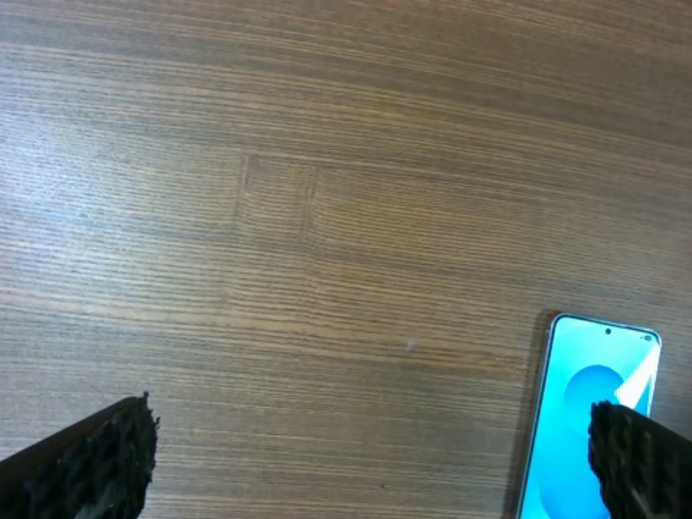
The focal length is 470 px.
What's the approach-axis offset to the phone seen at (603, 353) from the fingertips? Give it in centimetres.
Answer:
about 15 cm
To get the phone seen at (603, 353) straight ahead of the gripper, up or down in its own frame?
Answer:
down
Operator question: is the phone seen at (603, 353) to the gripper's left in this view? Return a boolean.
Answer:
false
